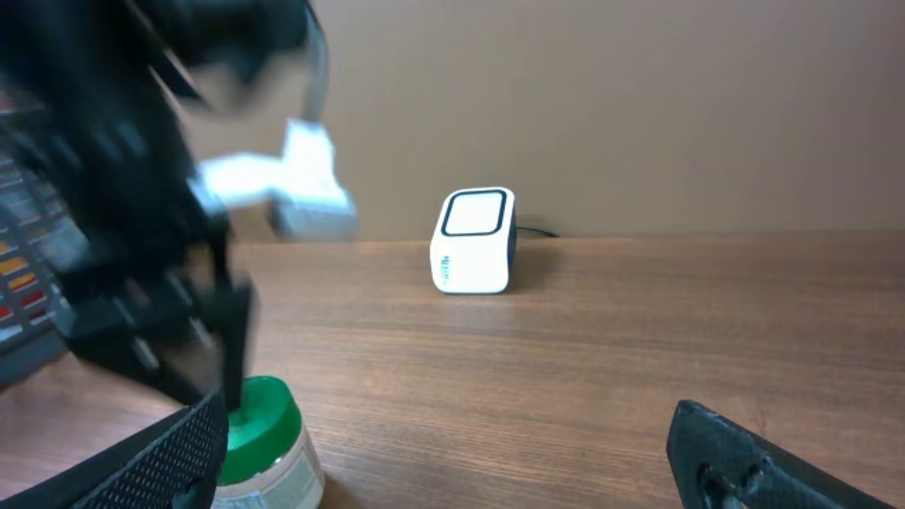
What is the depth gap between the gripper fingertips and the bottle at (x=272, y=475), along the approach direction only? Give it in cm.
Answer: 10.9 cm or so.
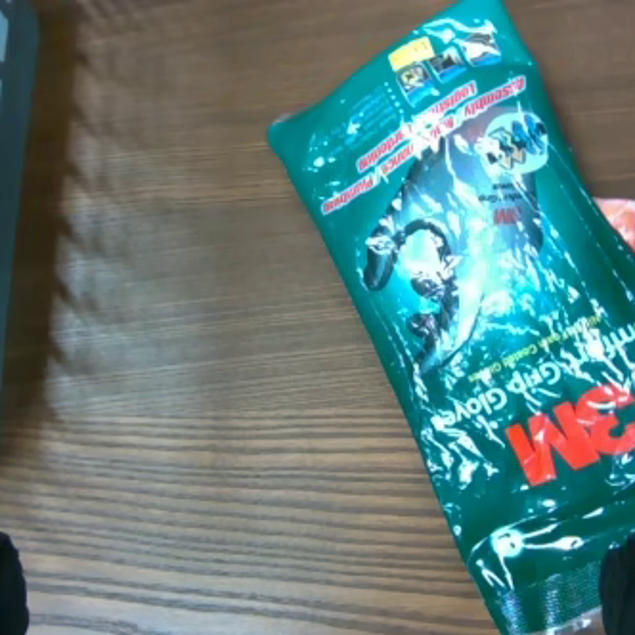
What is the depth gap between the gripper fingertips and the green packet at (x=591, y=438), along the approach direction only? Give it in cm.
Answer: 15.6 cm or so.
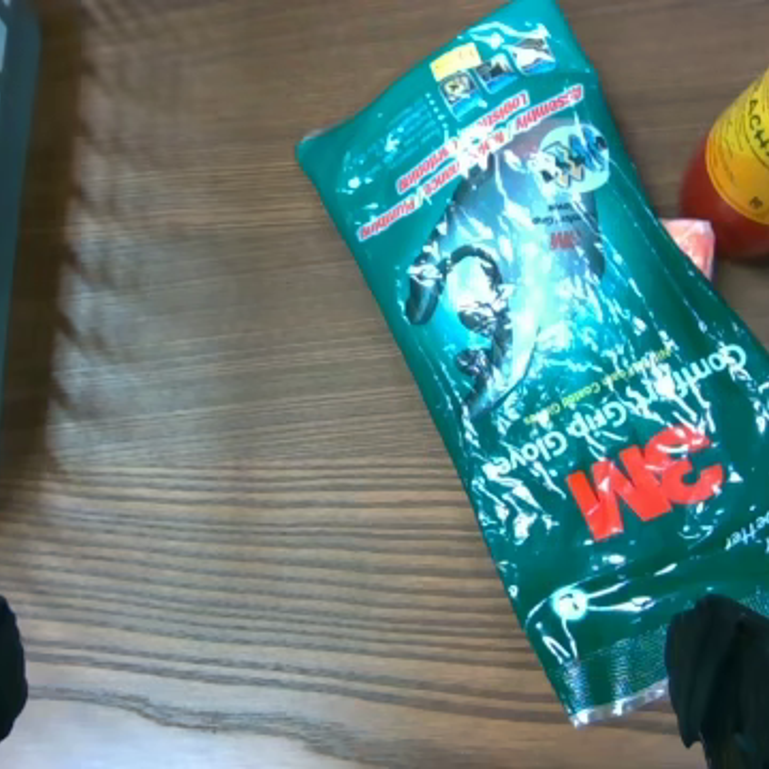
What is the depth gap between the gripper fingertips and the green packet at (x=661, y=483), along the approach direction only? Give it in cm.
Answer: 15.7 cm or so.
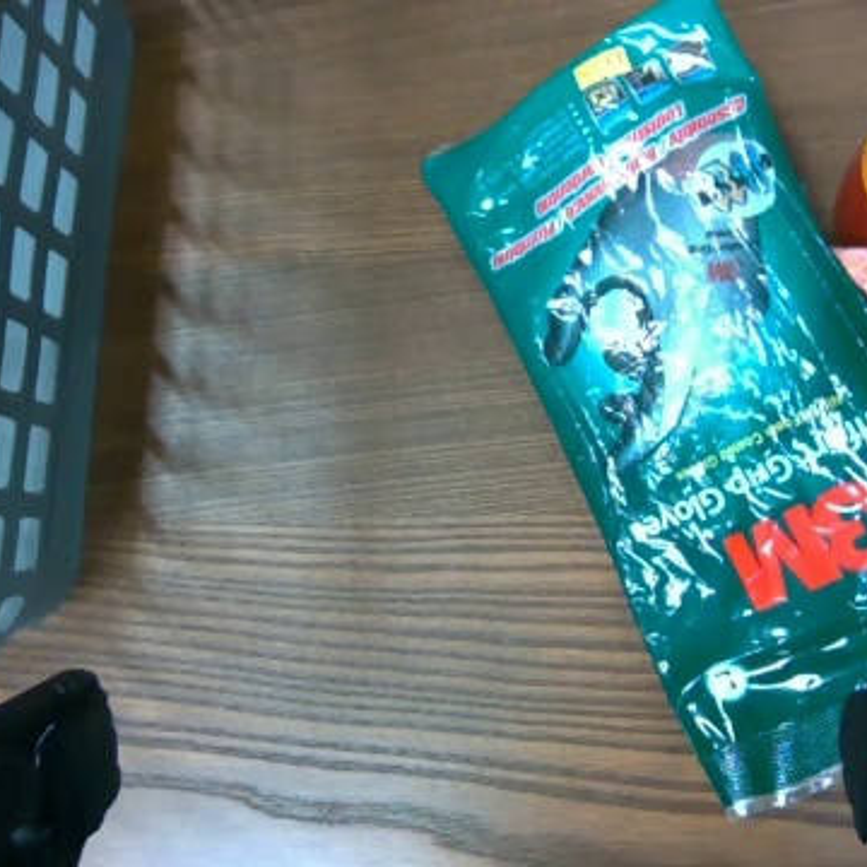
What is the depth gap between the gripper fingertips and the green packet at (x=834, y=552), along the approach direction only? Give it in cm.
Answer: 15.6 cm or so.
